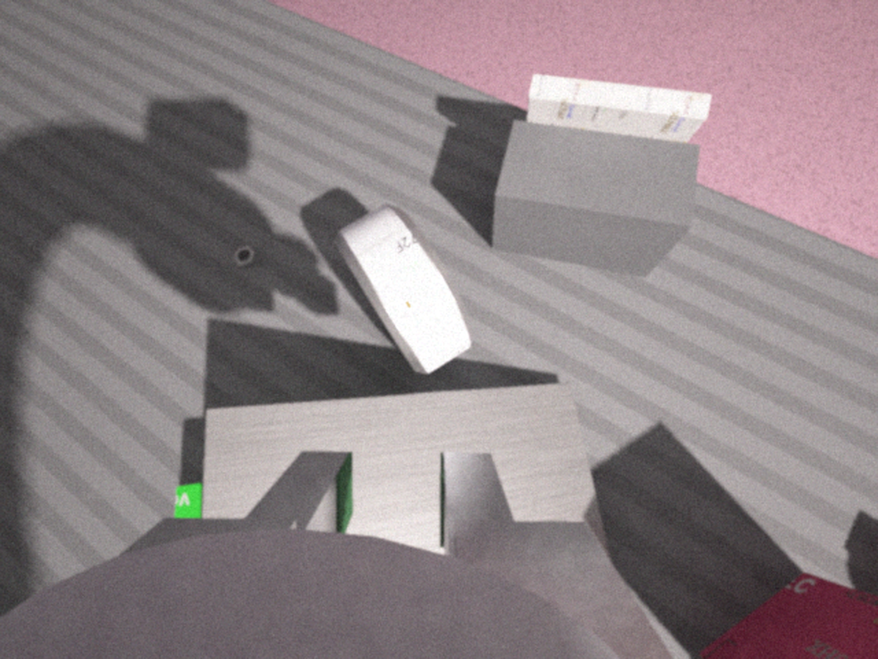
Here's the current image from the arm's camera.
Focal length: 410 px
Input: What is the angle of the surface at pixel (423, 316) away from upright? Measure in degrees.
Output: Approx. 47 deg.
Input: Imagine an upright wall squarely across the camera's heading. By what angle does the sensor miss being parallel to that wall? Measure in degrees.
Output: Approx. 72 deg.
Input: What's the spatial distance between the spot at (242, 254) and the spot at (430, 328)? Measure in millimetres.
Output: Approx. 169 mm.
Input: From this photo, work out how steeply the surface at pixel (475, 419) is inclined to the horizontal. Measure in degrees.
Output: Approx. 24 deg.
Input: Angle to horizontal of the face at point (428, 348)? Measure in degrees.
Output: Approx. 65 deg.
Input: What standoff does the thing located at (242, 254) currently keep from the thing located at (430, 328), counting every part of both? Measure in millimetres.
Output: Approx. 81 mm.
